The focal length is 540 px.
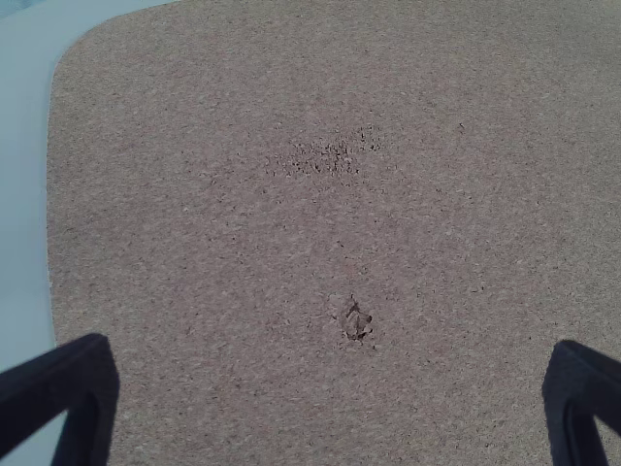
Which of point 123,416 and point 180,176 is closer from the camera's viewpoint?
point 123,416

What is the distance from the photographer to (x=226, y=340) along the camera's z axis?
0.19 metres

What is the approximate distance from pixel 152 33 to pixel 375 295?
0.17 metres

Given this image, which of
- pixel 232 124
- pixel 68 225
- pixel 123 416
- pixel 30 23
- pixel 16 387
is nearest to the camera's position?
pixel 16 387

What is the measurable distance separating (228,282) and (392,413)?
0.258ft

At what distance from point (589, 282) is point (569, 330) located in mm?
25

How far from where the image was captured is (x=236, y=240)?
20.7 cm

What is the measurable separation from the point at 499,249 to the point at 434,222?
3.0 centimetres

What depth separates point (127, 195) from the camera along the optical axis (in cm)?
21.1

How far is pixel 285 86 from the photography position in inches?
9.28

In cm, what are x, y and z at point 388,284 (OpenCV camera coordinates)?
(2.1, 1.6, 20.5)

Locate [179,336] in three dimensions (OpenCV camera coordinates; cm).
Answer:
(-5.8, 3.5, 19.2)

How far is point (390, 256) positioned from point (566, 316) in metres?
0.08

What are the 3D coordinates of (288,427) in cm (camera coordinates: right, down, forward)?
(-1.7, 6.7, 18.3)

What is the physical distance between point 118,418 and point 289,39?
190mm

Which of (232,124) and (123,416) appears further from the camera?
(232,124)

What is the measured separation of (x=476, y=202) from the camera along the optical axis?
22.2 cm

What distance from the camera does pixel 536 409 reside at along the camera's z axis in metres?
0.19

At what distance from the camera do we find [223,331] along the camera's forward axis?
0.19 m

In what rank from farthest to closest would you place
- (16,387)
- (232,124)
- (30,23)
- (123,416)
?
(30,23), (232,124), (123,416), (16,387)

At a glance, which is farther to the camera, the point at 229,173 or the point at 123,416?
the point at 229,173

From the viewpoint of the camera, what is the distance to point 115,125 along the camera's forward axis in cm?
22.3

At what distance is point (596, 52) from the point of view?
26.8 cm
